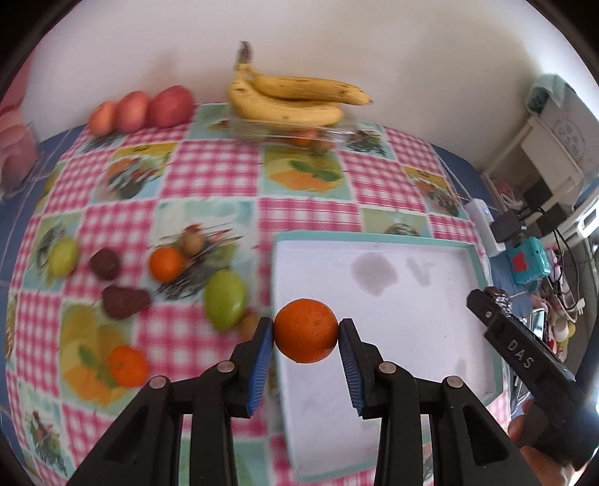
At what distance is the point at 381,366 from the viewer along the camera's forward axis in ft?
0.24

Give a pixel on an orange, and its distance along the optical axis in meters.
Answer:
(306,330), 0.107 meters

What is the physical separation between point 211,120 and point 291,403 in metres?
0.41

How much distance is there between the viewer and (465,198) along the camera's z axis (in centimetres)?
37.9

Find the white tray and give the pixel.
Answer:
(430, 329)

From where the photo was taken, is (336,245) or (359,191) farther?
(359,191)

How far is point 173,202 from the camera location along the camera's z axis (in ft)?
0.75

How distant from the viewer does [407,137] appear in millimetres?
408

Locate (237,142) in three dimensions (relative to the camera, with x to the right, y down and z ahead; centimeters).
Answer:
(-9.6, -17.8, 29.5)

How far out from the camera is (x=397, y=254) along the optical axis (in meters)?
0.27

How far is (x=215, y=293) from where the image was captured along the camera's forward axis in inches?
6.88

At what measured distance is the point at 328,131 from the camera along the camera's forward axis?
0.864 feet

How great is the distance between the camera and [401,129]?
420 mm

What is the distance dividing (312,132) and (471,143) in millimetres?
484

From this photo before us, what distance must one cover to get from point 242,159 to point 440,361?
355mm

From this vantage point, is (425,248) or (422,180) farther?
(422,180)

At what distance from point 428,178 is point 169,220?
0.43 metres

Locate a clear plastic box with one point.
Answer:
(284,133)

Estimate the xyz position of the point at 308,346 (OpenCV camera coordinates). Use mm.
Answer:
(2, 40, 107)

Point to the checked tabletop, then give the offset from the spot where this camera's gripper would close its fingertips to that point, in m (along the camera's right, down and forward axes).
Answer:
(210, 175), offset (-0.114, -0.143, 0.121)
